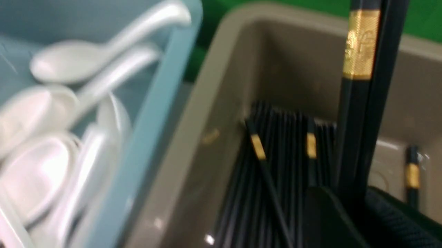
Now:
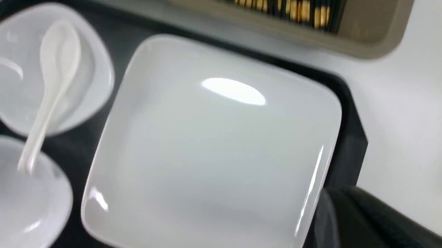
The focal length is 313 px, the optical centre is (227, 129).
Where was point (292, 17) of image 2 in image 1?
out of view
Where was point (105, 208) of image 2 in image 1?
out of view
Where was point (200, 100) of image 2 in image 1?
out of view
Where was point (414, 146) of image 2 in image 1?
out of view
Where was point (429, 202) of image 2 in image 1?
out of view
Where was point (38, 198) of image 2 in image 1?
out of view
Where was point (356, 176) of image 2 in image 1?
out of view
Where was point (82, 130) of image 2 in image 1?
out of view
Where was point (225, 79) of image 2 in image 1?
out of view
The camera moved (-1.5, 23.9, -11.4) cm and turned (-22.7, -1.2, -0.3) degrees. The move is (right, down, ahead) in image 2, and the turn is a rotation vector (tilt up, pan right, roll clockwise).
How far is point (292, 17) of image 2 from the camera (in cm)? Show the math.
In image 1: out of view, so can't triangulate
Estimated depth ≈ 34.7 cm
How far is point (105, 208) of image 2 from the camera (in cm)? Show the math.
In image 1: out of view, so can't triangulate
Estimated depth ≈ 33.5 cm
